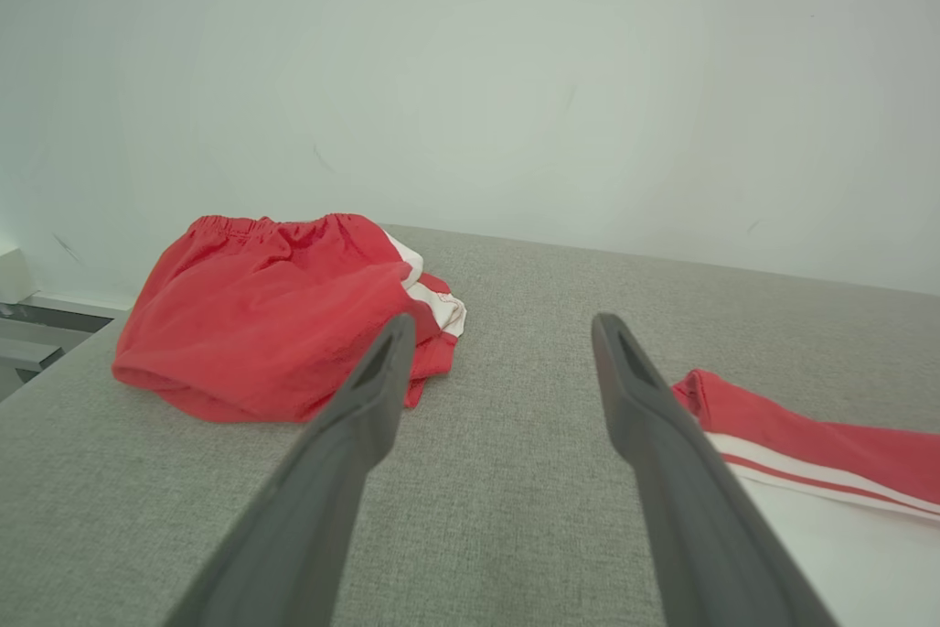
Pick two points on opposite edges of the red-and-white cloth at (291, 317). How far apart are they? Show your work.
Real size ≈ 21.1 cm
Opposite edges: (128, 320), (465, 315)
Apparent size = sqrt((465 - 128)^2 + (320 - 315)^2) = 337 px
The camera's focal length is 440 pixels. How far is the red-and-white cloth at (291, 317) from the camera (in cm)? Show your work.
Distance = focal length * real size / apparent size = 440 * 21.1 / 337 = 27.5 cm
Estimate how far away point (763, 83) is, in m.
0.489
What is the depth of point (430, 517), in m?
0.189
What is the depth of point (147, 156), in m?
0.592
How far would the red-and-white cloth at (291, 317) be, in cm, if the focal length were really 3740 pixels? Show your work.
Distance = focal length * real size / apparent size = 3740 * 21.1 / 337 = 234.2 cm
